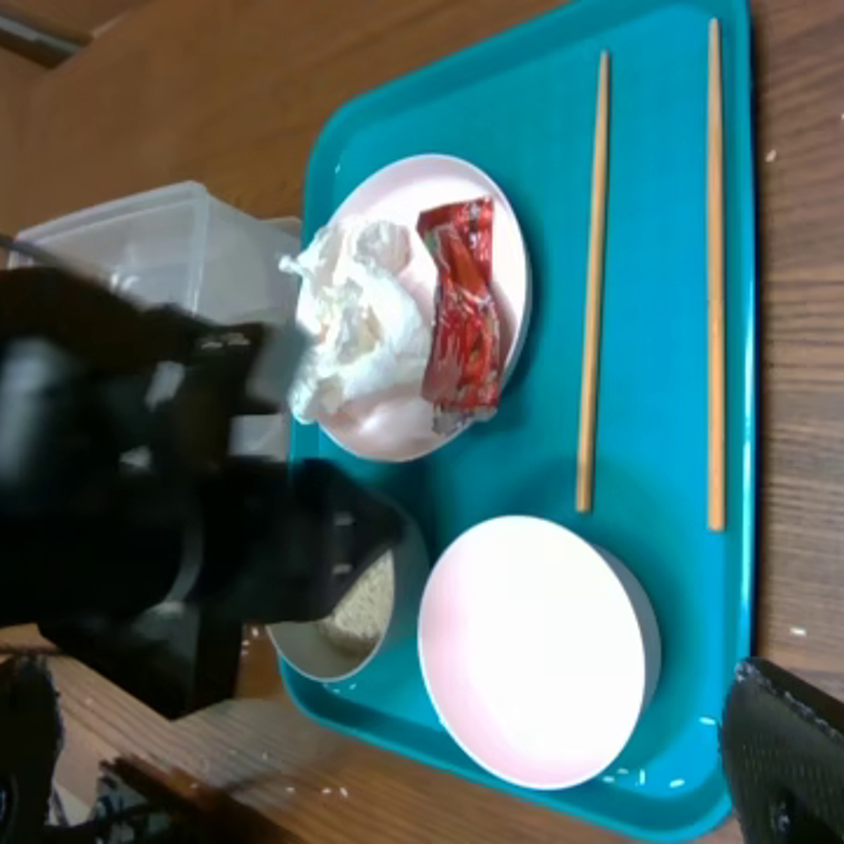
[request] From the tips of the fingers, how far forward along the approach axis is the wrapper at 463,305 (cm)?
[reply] about 33.6 cm
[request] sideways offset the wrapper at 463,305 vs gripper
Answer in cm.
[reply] 3.9 cm to the right
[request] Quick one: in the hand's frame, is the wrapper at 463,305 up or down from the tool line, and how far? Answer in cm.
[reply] 4.6 cm down
